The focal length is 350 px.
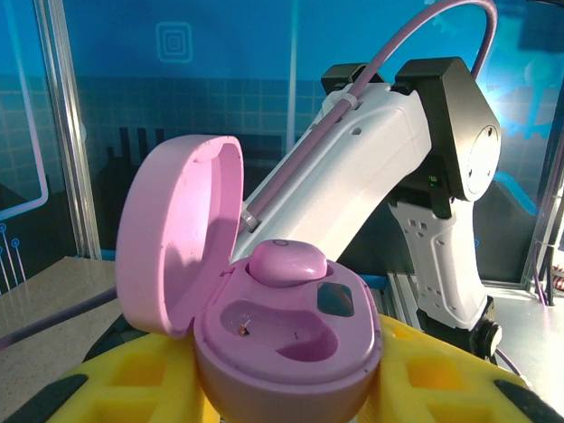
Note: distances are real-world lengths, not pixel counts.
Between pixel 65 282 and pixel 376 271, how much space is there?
26.19 inches

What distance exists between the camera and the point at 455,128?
0.22 m

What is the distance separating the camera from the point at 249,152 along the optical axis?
2.488ft

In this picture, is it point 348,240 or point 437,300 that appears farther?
point 437,300

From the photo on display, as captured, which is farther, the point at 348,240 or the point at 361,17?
the point at 361,17

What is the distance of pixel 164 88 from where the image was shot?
2.435 ft

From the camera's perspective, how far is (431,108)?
0.21 meters

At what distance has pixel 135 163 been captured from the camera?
80.6 centimetres

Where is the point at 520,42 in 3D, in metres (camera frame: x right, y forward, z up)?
(0.424, 0.619, 0.302)

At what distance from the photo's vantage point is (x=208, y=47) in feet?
2.31

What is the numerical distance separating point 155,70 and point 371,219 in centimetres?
55.7

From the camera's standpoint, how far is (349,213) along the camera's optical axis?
20.5 centimetres

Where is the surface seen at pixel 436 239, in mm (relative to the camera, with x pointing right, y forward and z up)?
(136, 310, -24)

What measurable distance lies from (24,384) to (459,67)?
61.0cm

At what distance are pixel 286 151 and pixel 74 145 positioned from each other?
0.48 meters

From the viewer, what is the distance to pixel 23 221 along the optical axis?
707 millimetres

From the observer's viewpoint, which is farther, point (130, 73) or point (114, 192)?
point (114, 192)

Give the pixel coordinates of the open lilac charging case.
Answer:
(265,356)
